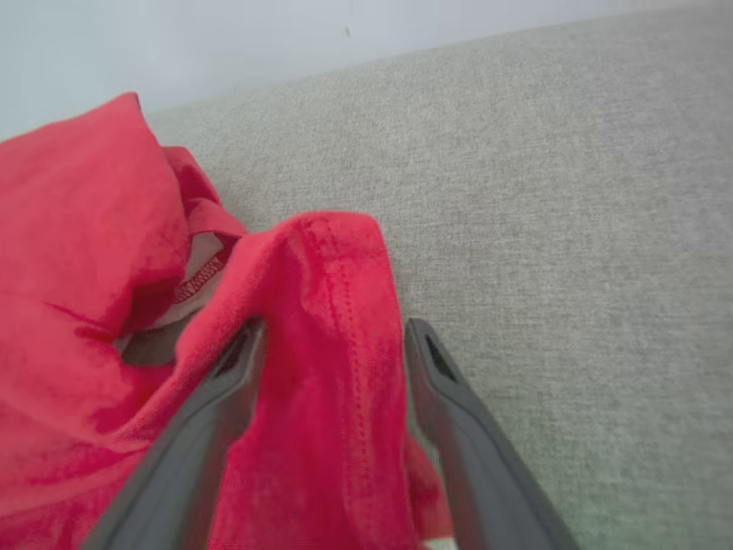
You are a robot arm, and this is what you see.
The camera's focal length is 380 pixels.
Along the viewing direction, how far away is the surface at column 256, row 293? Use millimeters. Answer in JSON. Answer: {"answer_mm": 88}
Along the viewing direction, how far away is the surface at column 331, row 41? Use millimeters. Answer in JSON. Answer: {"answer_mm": 429}
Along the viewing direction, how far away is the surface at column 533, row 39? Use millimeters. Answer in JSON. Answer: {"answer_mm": 194}
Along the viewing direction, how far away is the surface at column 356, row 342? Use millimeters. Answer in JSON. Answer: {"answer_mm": 88}
